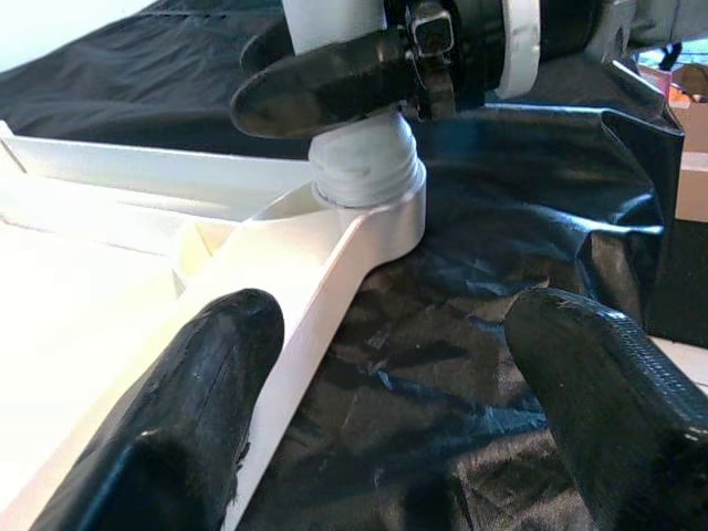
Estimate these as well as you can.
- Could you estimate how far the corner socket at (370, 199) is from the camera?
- ~7.9 in
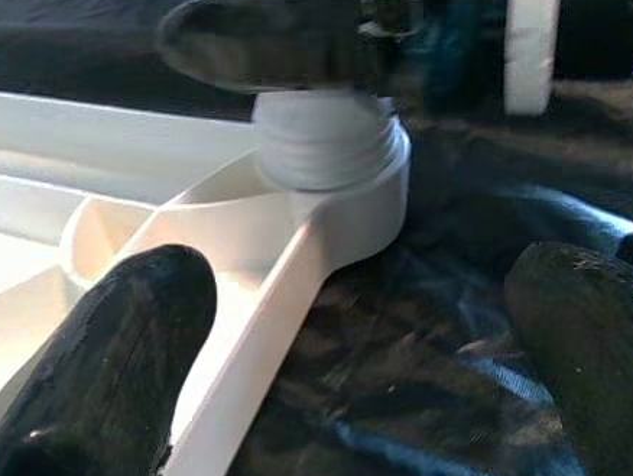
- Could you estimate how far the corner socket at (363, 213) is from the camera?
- ~7.9 in
